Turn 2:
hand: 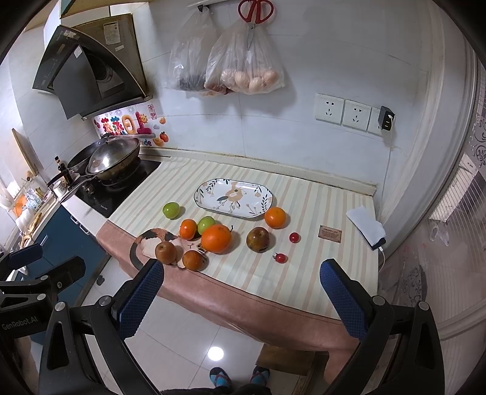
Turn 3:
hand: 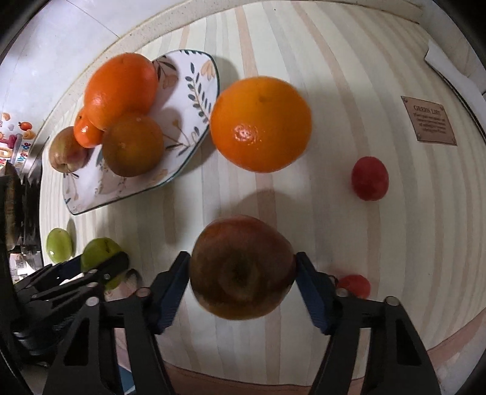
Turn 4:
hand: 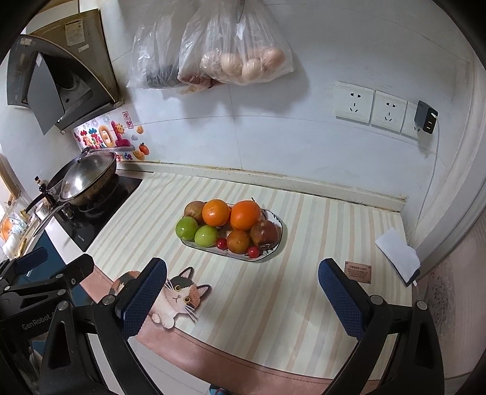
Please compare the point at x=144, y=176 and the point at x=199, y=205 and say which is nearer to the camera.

The point at x=199, y=205

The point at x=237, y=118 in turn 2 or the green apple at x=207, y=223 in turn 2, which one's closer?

The green apple at x=207, y=223 in turn 2

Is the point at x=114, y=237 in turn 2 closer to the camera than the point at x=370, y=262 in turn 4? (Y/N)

N

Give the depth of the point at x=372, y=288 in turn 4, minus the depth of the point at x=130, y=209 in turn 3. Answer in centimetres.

15.3 cm

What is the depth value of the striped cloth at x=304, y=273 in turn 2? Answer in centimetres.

46.3 cm

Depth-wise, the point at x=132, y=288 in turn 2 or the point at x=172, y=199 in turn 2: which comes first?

The point at x=132, y=288 in turn 2

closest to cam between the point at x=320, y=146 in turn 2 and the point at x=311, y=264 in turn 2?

The point at x=311, y=264 in turn 2

